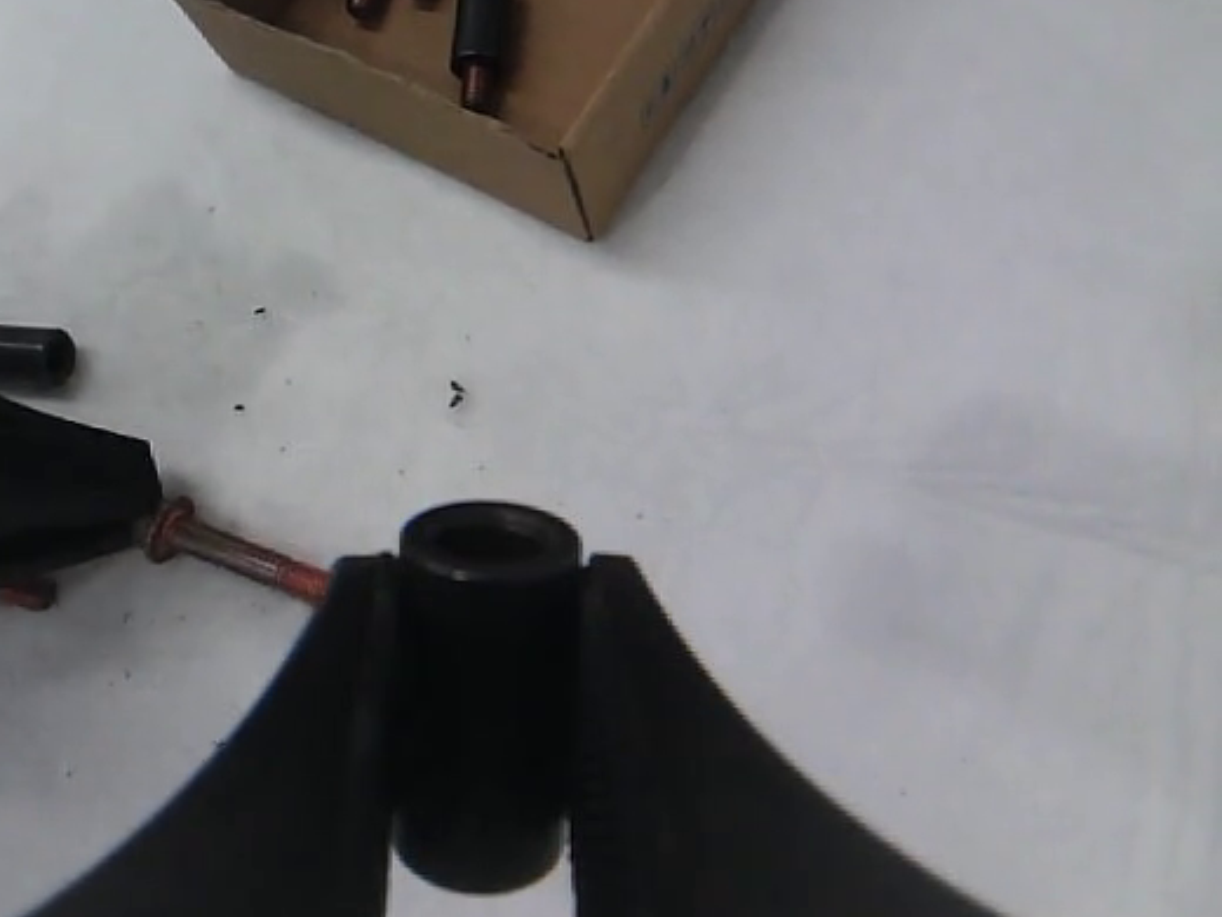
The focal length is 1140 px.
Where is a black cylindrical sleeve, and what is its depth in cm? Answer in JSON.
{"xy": [482, 737], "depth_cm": 10.4}
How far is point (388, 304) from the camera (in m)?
0.354
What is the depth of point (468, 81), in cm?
35.8
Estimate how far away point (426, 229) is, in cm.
36.0
